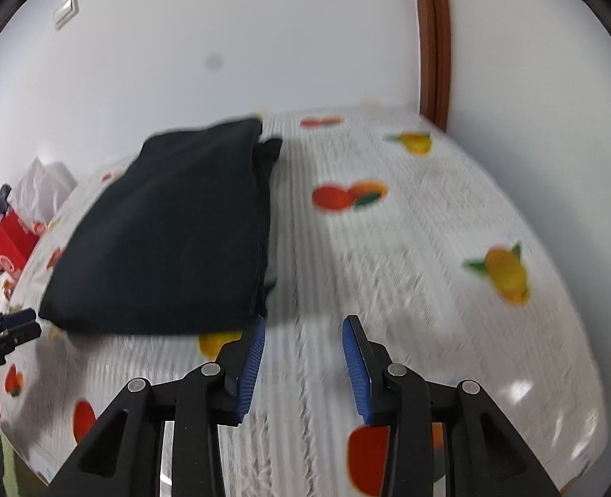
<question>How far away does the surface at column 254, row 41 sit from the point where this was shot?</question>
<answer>379 mm</answer>
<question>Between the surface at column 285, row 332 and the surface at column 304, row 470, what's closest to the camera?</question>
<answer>The surface at column 304, row 470</answer>
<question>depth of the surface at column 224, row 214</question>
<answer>208 mm</answer>
